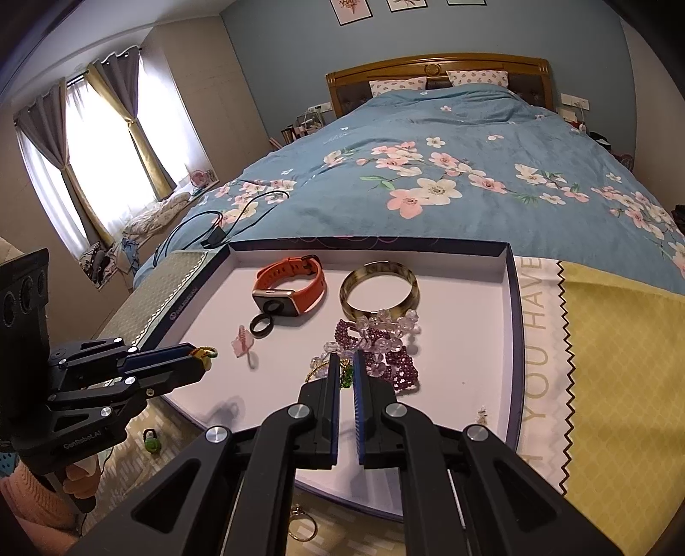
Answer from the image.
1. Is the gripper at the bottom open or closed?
Nearly closed
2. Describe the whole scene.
A shallow white tray with dark edges sits at the foot of a bed, holding an orange-banded watch, a bangle and some beaded jewellery. Black gripper jaws reach in from the bottom, and another gripper is at the left, with a hand below it. Behind are a blue floral bedspread, a wooden headboard and a bright curtained window.
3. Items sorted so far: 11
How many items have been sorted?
11 items have been sorted so far.
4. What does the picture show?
Black grippers work around a shallow tray of jewellery and a watch on a bed with a blue floral cover.
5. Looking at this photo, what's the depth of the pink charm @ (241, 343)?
Relative to the camera, the pink charm @ (241, 343) sits at a depth of 200 mm.
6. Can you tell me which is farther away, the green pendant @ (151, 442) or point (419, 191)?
In this photo, of the green pendant @ (151, 442) and point (419, 191), the more distant one is point (419, 191).
